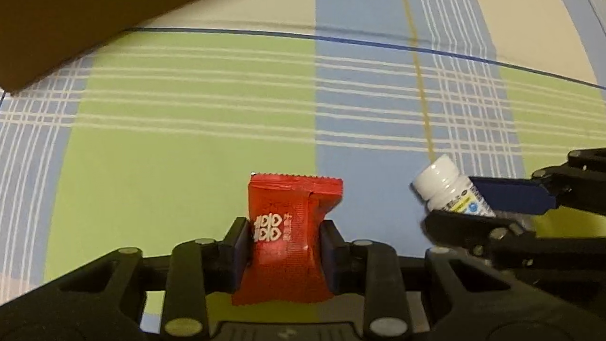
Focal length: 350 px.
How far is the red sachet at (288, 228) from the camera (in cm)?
14.4
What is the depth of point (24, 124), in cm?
18.3
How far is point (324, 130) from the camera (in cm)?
20.1
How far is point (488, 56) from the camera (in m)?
0.24
